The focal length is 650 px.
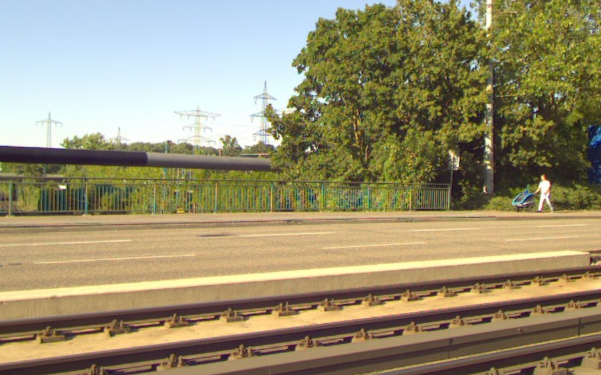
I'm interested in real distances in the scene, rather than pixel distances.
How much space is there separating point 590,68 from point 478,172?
284 inches

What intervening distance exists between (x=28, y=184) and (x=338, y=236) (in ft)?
33.7

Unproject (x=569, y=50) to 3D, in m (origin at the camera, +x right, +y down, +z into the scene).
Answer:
(13.42, -6.64, 34.08)

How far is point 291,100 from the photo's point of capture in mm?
39586

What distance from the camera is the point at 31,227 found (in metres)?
16.8

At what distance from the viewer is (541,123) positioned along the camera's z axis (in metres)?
34.0

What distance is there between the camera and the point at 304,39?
36.6 m

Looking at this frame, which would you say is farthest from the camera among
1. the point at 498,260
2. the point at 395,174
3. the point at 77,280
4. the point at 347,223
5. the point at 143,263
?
the point at 395,174

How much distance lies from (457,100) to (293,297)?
27.4 metres

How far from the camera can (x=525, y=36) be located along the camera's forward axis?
34117 mm

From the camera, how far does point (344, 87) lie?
3362 centimetres

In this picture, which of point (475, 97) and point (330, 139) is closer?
point (475, 97)

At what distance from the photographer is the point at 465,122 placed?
108 feet

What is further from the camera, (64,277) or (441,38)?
(441,38)

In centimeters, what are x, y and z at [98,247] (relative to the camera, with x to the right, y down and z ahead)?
(-408, 118, 1292)

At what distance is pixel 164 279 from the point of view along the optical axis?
29.0 feet

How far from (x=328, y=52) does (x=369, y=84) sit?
4.01m

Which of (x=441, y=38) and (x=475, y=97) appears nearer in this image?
(x=475, y=97)

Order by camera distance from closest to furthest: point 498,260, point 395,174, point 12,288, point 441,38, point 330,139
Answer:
point 12,288 → point 498,260 → point 395,174 → point 441,38 → point 330,139

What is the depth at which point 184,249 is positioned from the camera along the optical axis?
12914 millimetres

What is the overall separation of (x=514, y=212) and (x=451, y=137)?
15.2 ft

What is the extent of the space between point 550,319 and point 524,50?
29924mm

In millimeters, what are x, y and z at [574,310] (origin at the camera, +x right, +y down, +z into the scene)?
(3072, 1333, 7751)
